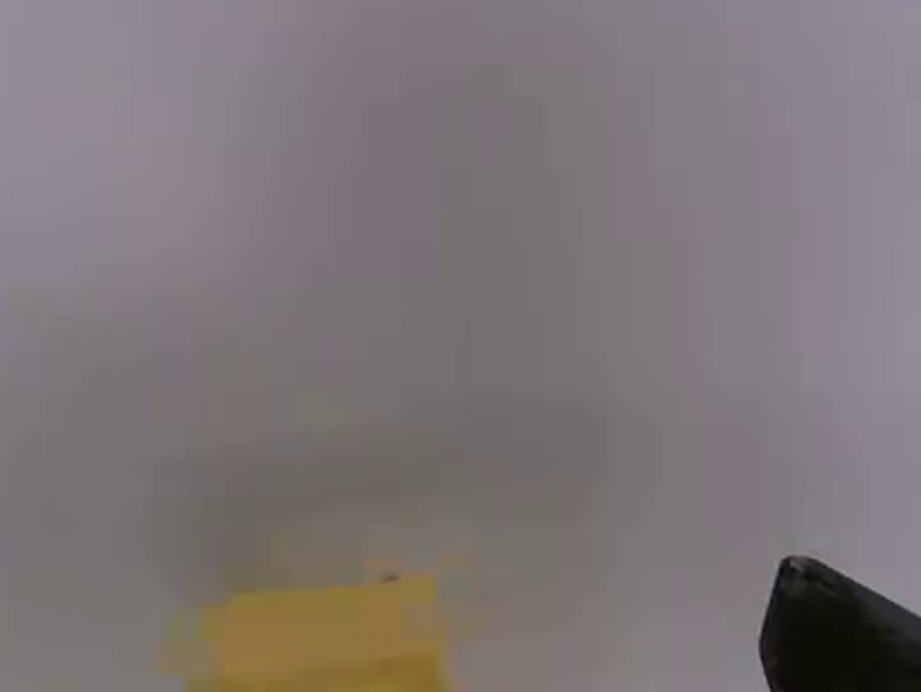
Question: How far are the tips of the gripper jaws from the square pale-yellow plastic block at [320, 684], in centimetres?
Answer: I estimate 1.2 cm.

